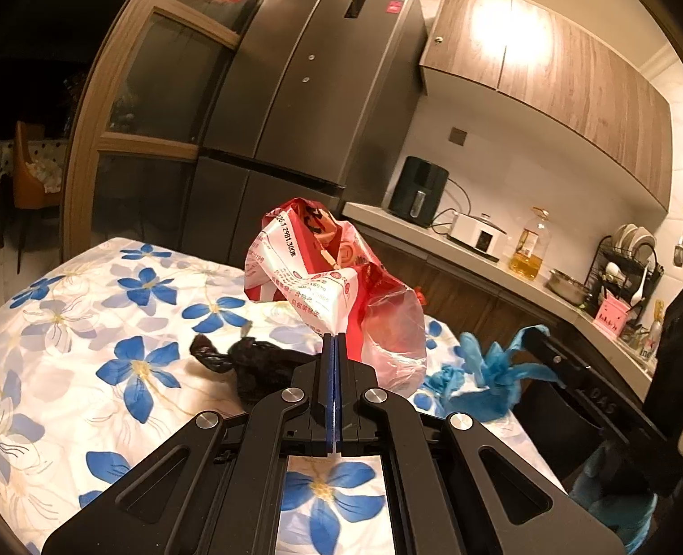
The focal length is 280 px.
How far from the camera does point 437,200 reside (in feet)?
3.913

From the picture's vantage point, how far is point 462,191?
128.4 centimetres

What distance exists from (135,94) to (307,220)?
3.643ft

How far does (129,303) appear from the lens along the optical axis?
0.869 feet

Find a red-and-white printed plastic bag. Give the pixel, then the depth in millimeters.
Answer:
[303,263], 150 millimeters

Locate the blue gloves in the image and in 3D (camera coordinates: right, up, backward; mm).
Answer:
(491,369), at (122, -75, -189)

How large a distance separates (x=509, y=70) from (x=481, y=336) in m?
1.160

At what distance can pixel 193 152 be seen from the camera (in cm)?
103.5

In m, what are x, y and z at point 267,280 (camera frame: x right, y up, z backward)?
(-0.039, -0.002, -0.140)

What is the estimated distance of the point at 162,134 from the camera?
2.870ft

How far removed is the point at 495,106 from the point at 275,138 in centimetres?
105.3

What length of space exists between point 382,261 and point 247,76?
94.3 centimetres

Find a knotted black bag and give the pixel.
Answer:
(248, 361)

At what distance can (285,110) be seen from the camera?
2.722ft

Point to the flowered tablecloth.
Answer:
[68, 329]

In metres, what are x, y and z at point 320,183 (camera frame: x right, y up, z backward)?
(-0.068, 0.308, -0.859)

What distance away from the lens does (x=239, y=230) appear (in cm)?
99.7

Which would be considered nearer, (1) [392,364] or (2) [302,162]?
(1) [392,364]

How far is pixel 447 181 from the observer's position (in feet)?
4.278

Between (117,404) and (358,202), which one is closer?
(117,404)
